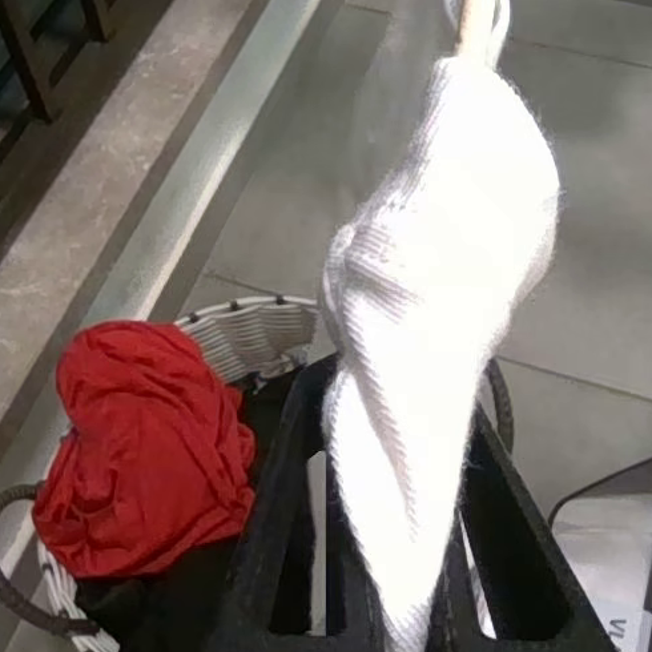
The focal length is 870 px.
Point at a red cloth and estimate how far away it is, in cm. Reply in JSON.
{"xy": [144, 499], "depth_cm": 65.2}
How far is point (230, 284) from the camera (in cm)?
120.2
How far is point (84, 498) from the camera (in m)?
0.66
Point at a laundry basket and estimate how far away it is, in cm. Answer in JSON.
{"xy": [250, 333], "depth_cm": 77.1}
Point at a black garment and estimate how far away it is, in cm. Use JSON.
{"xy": [156, 612], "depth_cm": 64.6}
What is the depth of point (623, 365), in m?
1.10
